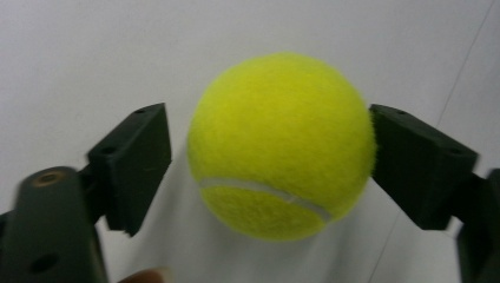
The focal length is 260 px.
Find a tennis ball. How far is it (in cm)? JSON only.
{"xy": [282, 138], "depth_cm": 6.4}
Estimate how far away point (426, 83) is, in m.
0.149
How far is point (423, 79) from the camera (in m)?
0.150
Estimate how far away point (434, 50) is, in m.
0.155
